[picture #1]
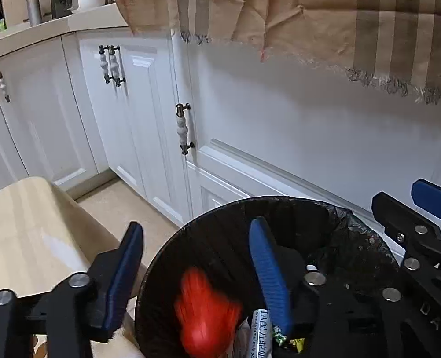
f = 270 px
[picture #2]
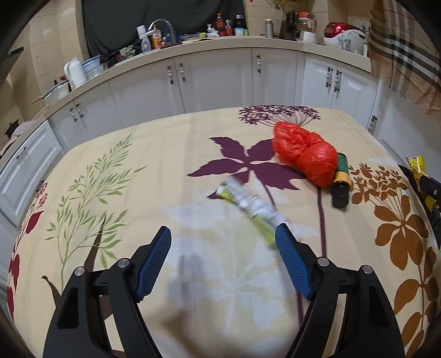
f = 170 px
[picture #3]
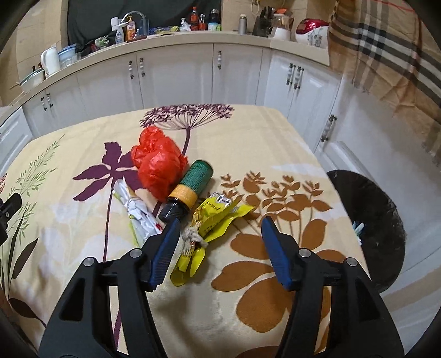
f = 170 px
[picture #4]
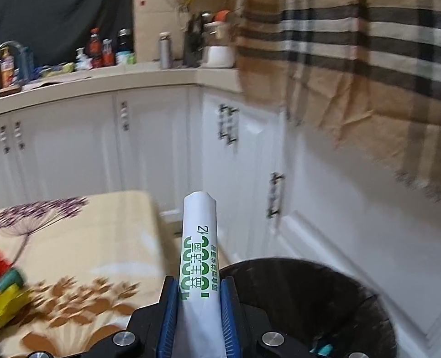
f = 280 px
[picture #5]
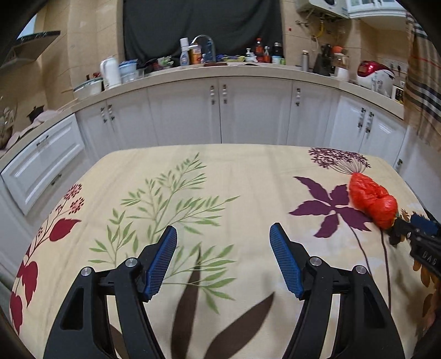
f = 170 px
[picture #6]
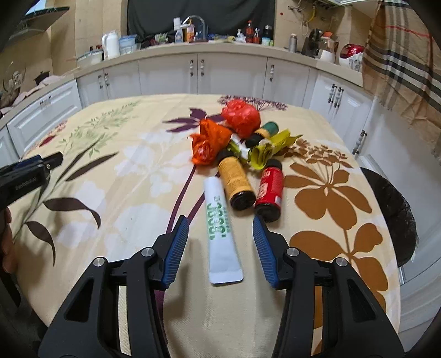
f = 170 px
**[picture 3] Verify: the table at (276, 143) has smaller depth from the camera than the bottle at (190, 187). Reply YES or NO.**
NO

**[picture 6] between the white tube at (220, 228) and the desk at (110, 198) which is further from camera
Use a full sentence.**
Of the pair the white tube at (220, 228) and the desk at (110, 198), the one farther out is the desk.

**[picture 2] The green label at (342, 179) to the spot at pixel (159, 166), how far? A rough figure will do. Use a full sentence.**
The distance separating the green label at (342, 179) and the spot at pixel (159, 166) is roughly 230 mm.

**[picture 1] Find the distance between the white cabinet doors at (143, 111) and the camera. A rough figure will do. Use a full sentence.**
The white cabinet doors at (143, 111) is at a depth of 694 mm.

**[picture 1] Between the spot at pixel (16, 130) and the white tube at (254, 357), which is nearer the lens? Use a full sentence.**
Of the white tube at (254, 357) and the spot at pixel (16, 130), the shallower in depth is the white tube at (254, 357).

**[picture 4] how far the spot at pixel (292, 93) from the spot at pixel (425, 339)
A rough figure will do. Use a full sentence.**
The direct distance between the spot at pixel (292, 93) and the spot at pixel (425, 339) works out to 471 mm.

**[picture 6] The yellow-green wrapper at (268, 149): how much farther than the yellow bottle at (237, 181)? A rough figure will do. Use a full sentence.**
From the viewpoint, the yellow-green wrapper at (268, 149) is farther than the yellow bottle at (237, 181) by approximately 44 mm.

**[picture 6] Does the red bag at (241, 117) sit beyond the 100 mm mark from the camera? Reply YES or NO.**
YES

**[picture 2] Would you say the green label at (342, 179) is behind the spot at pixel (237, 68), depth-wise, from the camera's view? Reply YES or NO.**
NO

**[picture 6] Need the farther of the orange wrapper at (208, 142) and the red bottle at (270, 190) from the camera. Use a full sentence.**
When the orange wrapper at (208, 142) and the red bottle at (270, 190) are compared by camera distance, the farther is the orange wrapper.

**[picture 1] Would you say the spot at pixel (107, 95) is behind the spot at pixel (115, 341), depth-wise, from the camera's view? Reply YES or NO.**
YES

